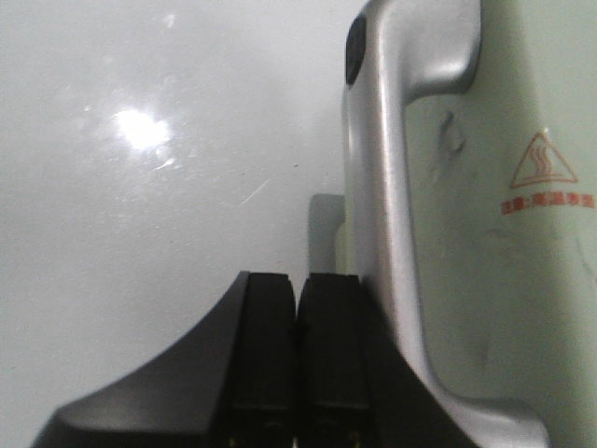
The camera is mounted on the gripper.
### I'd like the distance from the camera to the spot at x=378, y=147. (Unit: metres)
about 0.120 metres

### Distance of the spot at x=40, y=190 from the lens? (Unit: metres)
about 0.307 metres

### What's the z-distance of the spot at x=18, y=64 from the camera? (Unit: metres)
about 0.329 metres

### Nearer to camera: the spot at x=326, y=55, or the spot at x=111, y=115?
the spot at x=111, y=115

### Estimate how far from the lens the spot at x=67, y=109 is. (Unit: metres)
about 0.330 metres

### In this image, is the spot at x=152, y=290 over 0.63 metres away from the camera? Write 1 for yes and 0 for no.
0

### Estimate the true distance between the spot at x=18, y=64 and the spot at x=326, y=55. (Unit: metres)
about 0.246 metres

